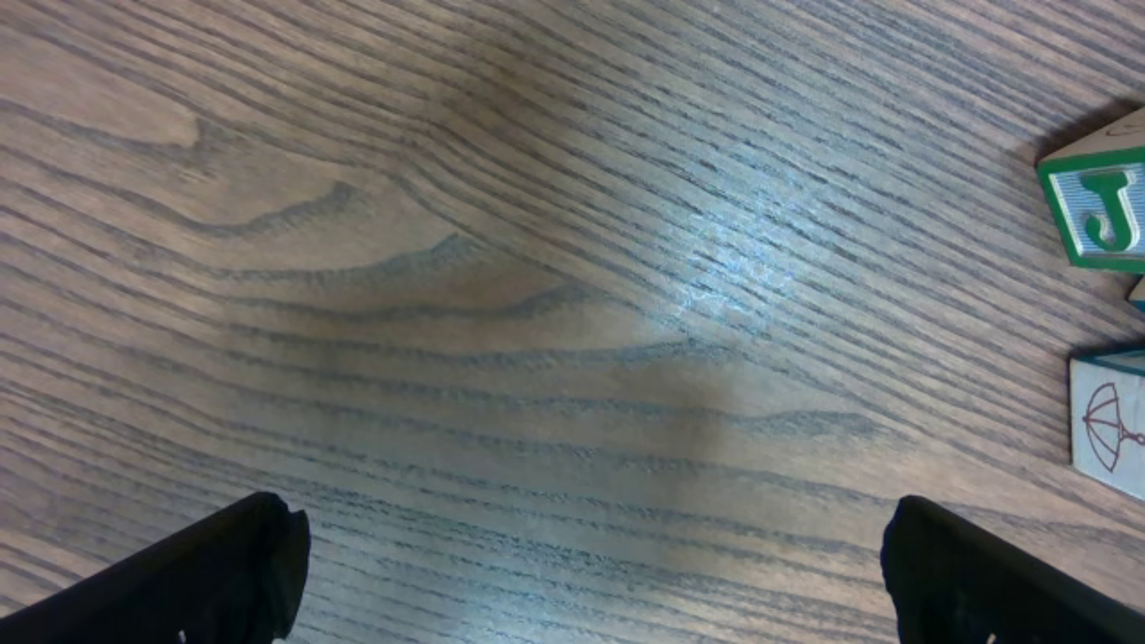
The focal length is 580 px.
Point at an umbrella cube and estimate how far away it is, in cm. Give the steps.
Location: (1110, 415)
Endpoints: (1106, 355), (1106, 483)
Size in pixels = 483 - 355 = 128 px
Actual size: about 3.3 cm
Depth = focal length * actual size / size in pixels = 580 * 3.3 / 128 = 15.0 cm
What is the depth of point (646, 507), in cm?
15.5
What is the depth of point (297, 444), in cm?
15.2
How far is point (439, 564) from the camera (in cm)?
15.7
